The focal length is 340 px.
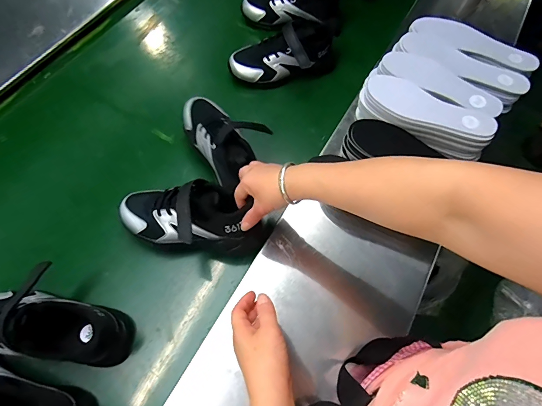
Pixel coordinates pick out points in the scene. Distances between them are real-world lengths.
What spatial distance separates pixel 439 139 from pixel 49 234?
641 mm

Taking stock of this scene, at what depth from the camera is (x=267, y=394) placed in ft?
1.03

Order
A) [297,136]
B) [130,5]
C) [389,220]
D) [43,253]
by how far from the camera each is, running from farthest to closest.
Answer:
[130,5], [297,136], [43,253], [389,220]

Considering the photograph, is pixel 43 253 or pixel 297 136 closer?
pixel 43 253

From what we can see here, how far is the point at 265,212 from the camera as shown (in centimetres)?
44.9

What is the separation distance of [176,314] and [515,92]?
691 millimetres

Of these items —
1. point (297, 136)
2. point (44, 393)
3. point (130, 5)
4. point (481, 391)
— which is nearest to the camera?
point (481, 391)

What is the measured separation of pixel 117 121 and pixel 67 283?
31.3 cm

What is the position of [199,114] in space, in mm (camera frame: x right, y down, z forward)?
(-117, -145, 563)

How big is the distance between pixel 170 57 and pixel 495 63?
0.64m

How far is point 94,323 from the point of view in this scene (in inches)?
16.75

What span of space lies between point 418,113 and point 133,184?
48.3 cm

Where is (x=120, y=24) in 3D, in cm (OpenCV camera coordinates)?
(-32.5, -38.7, 74.5)

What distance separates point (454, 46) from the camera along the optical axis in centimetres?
66.2

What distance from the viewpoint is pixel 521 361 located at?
0.19m

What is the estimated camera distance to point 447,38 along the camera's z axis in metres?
0.67

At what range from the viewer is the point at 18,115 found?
642 millimetres

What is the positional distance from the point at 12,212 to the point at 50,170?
91 millimetres

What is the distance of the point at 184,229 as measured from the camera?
44.3 cm

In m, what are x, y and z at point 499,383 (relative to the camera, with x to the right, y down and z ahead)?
(0.126, 0.099, 0.189)

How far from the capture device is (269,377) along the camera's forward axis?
1.048 feet

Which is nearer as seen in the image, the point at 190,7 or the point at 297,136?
the point at 297,136

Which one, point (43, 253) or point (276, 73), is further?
point (276, 73)
